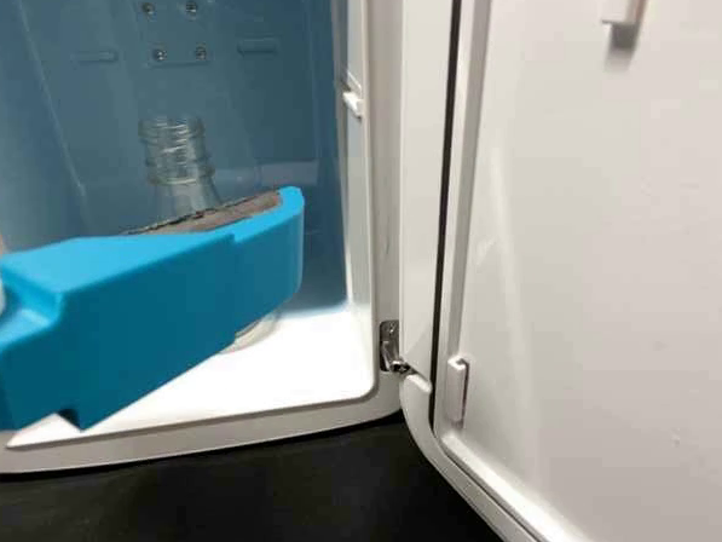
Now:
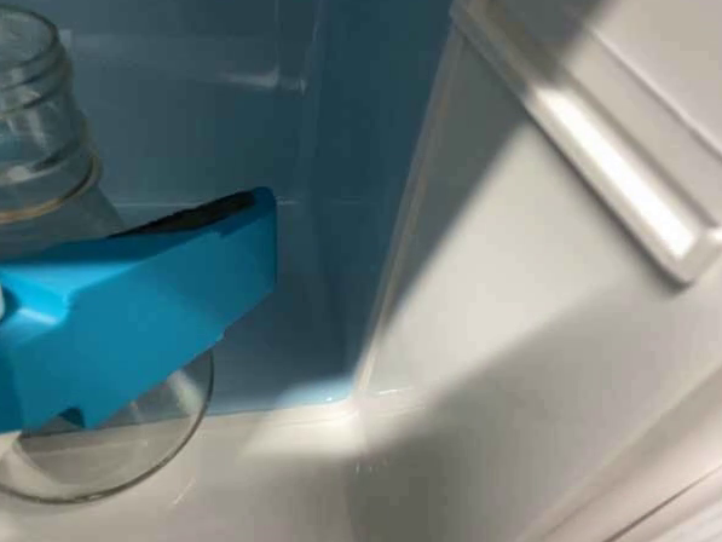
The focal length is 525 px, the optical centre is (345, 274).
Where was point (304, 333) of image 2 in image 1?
[318, 287]
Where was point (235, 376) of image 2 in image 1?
[278, 308]
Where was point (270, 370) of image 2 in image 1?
[298, 304]
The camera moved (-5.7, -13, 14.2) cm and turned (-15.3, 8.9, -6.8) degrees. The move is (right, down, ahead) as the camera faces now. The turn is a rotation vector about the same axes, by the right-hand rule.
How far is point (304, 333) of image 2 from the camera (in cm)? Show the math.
In image 1: (318, 287)
Lens distortion: small
Without the rotation = (318, 287) rotated by (15.3, -8.9, 6.8) degrees = (240, 134)
Parallax in y = 134 - 333 = -199 px
Pixels from centre = 134 - 274 = -140 px
Depth = (focal length · move down - pixels from centre · move ahead) / parallax = (525 · (-13) - (-140) · 14.2) / (-199) = (-6825 - (-1988)) / (-199) = -4837 / (-199) = 24.3 cm
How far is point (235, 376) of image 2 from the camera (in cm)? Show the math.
In image 1: (278, 308)
Lens distortion: small
Without the rotation = (278, 308) rotated by (15.3, -8.9, 6.8) degrees = (195, 151)
Parallax in y = 151 - 376 = -225 px
Pixels from centre = 151 - 274 = -123 px
Depth = (focal length · move down - pixels from centre · move ahead) / parallax = (525 · (-13) - (-123) · 14.2) / (-225) = (-6825 - (-1746.6)) / (-225) = -5078.4 / (-225) = 22.6 cm
